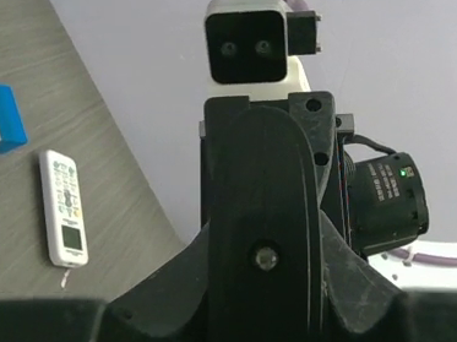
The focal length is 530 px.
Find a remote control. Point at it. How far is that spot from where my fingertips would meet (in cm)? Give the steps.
Where the fingertips would meet: at (266, 212), depth ≈ 14.9 cm
Remote control: at (63, 210), depth ≈ 57.8 cm
Ahead = object depth − fingertip depth = 57.8 − 14.9 = 42.9 cm
Right of the fingertips ≈ -23.2 cm
Down from the fingertips ≈ 5.1 cm
Straight-line distance = √(ahead² + right² + down²) = √(42.9² + (-23.2)² + 5.1²) = 49.0 cm
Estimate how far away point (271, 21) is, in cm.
27.3
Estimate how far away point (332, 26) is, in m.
0.786
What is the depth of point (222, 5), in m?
0.276
